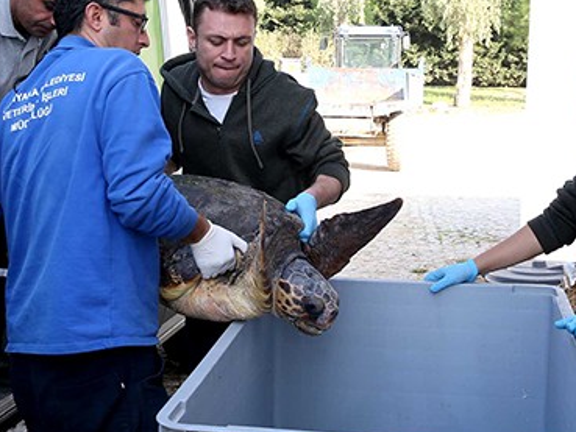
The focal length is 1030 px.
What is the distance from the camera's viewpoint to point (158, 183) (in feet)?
8.38

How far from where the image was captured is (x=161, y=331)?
16.7 ft

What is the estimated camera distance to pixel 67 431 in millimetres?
2728

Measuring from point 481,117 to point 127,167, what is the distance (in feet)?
88.5

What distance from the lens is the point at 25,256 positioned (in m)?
2.69

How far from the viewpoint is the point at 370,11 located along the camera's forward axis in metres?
40.7

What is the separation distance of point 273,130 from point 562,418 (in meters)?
1.46

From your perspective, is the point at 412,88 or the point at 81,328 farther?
the point at 412,88

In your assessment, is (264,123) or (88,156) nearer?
(88,156)

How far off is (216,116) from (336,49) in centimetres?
1936

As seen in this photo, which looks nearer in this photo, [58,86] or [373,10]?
[58,86]

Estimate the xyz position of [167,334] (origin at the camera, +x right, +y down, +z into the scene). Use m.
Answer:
(-0.60, 0.60, 5.13)

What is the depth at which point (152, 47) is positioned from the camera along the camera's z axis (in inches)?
204

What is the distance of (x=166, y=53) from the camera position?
18.3 feet

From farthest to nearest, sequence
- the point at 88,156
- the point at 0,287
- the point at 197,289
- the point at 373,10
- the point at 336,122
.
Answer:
1. the point at 373,10
2. the point at 336,122
3. the point at 0,287
4. the point at 197,289
5. the point at 88,156

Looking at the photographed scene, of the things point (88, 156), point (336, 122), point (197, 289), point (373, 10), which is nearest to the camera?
point (88, 156)

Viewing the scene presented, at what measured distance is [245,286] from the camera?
10.5 ft

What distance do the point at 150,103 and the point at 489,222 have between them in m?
9.53

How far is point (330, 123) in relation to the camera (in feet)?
61.9

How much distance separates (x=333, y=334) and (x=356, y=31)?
20.1 metres

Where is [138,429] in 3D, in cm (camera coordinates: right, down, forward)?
(-40, 58, 274)

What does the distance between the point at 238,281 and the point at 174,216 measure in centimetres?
66

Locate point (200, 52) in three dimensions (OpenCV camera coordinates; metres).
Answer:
(-0.31, -0.58, 3.61)
